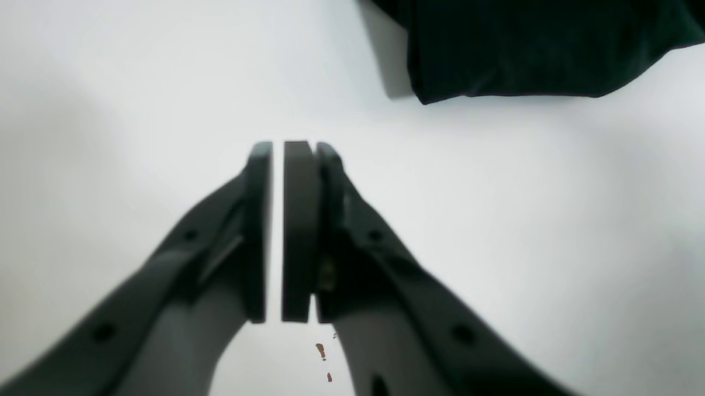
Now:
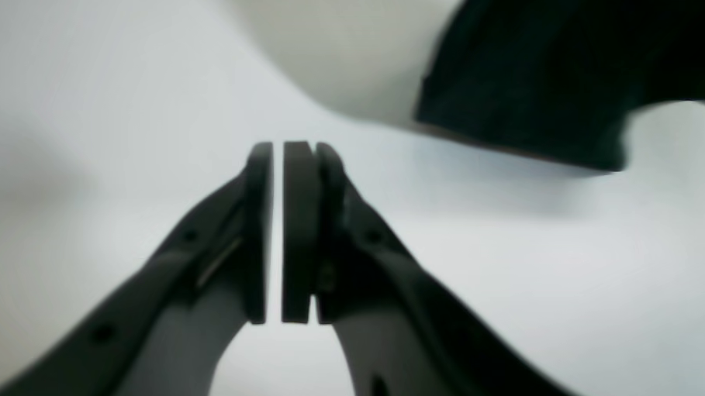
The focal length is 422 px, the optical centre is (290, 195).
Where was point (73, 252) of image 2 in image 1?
[29, 94]
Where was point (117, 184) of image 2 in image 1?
[76, 8]
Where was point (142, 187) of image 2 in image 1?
[109, 13]
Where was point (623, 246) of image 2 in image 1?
[690, 102]
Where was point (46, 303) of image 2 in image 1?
[5, 155]
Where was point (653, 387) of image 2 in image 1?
[689, 256]
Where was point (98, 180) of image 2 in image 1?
[50, 2]
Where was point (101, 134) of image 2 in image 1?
out of view
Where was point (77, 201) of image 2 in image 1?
[26, 29]
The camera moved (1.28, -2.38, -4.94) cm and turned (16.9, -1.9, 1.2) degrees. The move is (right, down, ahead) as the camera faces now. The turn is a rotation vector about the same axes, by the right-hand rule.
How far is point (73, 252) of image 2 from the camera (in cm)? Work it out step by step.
In image 1: (29, 94)
Lens distortion: small
Without the rotation = (29, 94) rotated by (-16.9, 1.9, -1.2) degrees = (53, 226)
Parallax in y = 226 - 252 = -26 px
Pixels from centre = 226 - 195 = 31 px
Depth = (focal length × move down - pixels from centre × move ahead) / parallax = (422 × (-2.38) - 31 × (-4.94)) / (-26) = (-1004.36 - (-153.14)) / (-26) = -851.22 / (-26) = 32.7 cm
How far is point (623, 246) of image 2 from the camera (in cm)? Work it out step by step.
In image 1: (690, 102)
Lens distortion: too large to triangulate
Depth ≈ 30.3 cm
